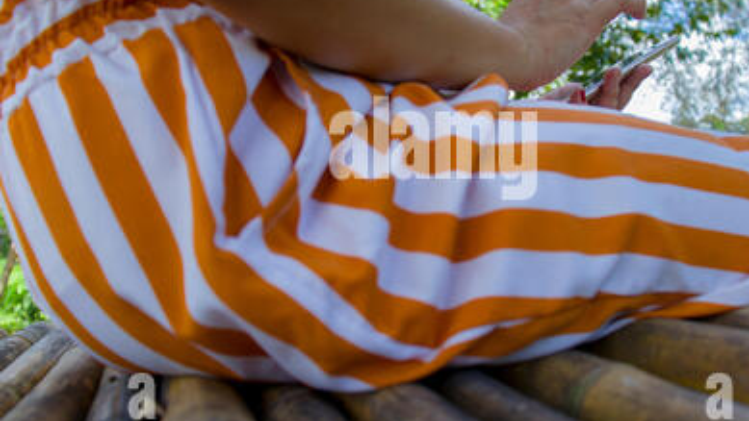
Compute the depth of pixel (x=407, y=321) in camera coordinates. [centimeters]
78.1 cm
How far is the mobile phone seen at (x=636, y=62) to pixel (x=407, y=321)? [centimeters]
49.8 cm
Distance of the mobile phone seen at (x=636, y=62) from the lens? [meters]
1.145 m
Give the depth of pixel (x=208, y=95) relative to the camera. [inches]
31.5 in
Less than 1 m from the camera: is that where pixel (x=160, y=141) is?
Yes
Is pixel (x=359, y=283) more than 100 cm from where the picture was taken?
No
